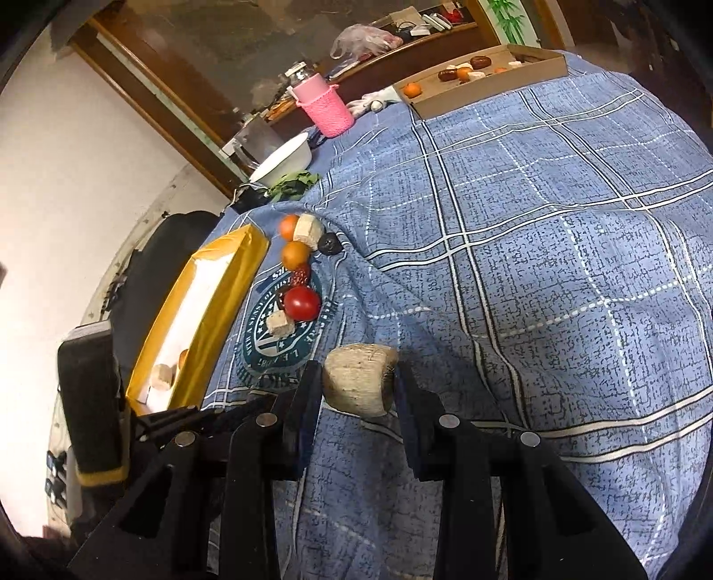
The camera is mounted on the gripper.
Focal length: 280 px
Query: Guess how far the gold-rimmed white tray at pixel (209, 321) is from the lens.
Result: 29 cm
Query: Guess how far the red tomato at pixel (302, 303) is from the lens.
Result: 22 cm
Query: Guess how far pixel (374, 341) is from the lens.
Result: 18 cm
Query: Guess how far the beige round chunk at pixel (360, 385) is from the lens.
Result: 11 cm
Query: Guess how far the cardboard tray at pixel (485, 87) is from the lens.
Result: 28 cm
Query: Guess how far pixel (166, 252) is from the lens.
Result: 106 cm
